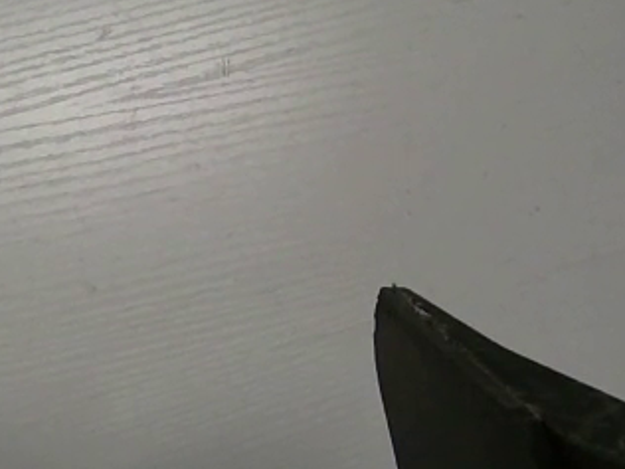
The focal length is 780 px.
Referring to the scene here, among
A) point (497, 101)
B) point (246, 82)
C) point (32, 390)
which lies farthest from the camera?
point (497, 101)

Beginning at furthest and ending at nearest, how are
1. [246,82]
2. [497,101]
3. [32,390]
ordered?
[497,101] > [246,82] > [32,390]

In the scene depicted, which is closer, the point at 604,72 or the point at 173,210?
the point at 173,210

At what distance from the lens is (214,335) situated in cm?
29.0

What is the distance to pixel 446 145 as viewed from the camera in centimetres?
32.0

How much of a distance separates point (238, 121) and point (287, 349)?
0.291ft

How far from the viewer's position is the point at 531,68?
332mm

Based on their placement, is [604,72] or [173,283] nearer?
[173,283]

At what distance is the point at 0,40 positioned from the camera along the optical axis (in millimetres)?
275

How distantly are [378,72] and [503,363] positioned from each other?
22.2cm

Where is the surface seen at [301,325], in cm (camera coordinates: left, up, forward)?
(0.5, -3.4, 30.0)

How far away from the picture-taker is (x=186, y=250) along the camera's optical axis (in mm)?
289

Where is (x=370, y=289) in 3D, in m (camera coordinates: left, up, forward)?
(-0.021, -0.021, 0.308)

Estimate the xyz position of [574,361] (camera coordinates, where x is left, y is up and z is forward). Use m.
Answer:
(-0.102, -0.050, 0.329)

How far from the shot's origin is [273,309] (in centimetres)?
29.7

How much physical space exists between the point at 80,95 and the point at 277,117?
0.250ft

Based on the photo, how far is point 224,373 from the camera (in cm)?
29.1

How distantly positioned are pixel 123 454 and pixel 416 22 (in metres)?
0.203

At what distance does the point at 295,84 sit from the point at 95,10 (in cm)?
8.2

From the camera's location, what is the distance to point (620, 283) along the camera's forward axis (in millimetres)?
336

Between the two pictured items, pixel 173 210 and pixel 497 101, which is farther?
pixel 497 101

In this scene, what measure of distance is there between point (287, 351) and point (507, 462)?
208 mm

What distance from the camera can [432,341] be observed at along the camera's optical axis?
0.391ft
